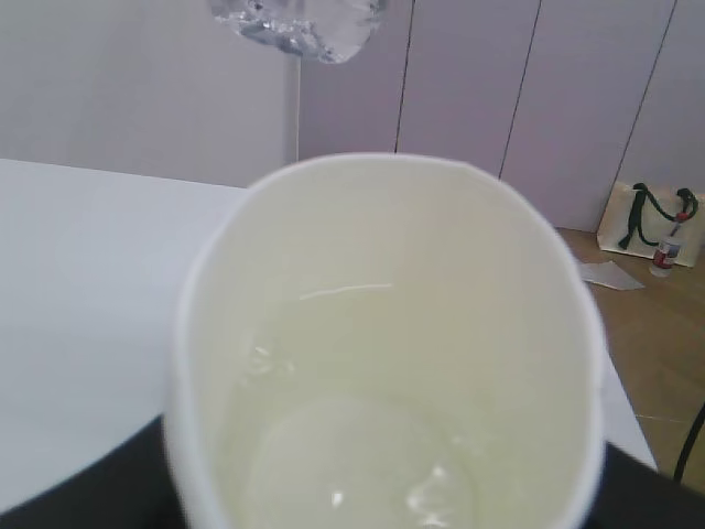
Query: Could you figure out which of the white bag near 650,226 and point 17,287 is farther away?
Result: The white bag near 650,226 is farther.
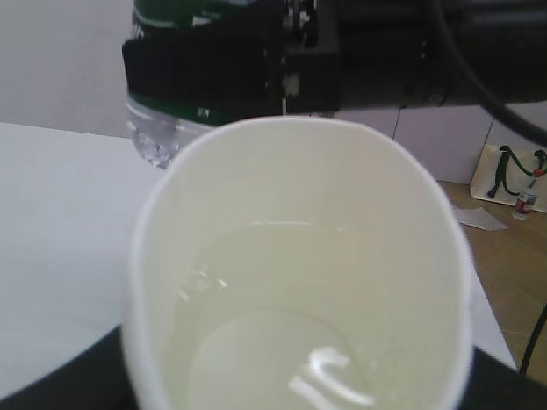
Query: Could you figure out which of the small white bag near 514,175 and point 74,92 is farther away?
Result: The small white bag near 514,175 is farther.
